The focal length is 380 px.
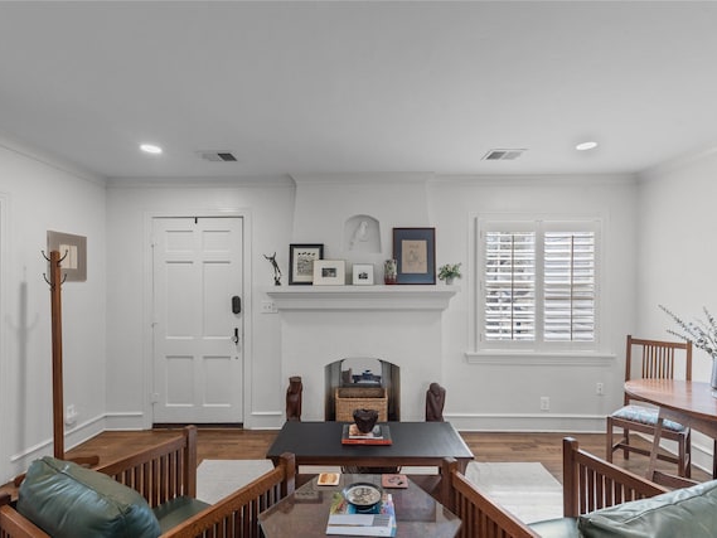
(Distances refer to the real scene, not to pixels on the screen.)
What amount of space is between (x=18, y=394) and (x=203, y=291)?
5.10 feet

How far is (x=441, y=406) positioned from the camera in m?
3.27

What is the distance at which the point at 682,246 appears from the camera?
3.17 m

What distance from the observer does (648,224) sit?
3.57 meters

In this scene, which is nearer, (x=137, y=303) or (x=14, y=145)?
(x=14, y=145)

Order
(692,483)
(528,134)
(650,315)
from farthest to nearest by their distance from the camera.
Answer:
1. (650,315)
2. (528,134)
3. (692,483)

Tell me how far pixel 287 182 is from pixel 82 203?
1871mm

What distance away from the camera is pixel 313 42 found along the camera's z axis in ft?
5.24

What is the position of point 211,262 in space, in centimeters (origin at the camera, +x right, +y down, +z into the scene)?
(-148, -6, 384)

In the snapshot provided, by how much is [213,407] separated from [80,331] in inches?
54.8

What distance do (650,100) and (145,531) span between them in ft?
9.91

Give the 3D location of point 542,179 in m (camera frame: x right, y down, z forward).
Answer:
(1.79, -0.87, 3.72)

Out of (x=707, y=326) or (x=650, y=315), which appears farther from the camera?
(x=650, y=315)

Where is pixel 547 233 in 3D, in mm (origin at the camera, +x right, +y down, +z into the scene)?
(1840, -344, 3720)

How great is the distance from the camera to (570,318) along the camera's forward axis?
3.71 meters

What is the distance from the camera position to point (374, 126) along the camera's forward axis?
2.52 meters

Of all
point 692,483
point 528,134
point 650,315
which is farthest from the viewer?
point 650,315

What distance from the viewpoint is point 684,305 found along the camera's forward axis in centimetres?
314

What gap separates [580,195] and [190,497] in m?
3.95

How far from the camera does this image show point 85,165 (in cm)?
340

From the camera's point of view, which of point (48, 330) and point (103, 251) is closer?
point (48, 330)

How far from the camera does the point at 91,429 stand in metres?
3.61

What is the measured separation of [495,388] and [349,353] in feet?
4.85
